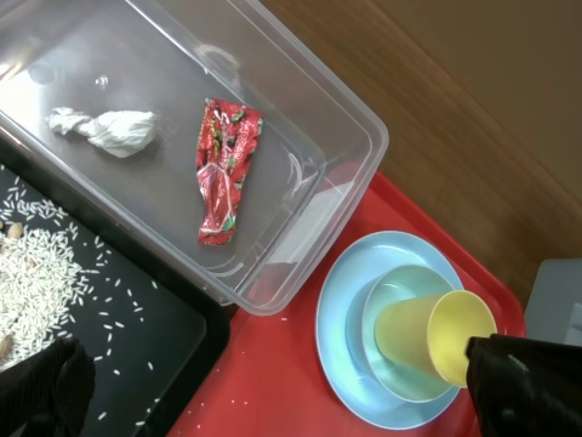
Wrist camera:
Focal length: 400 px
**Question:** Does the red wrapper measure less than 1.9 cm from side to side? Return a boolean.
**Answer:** false

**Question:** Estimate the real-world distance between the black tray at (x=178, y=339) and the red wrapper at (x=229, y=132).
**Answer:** ~18.5 cm

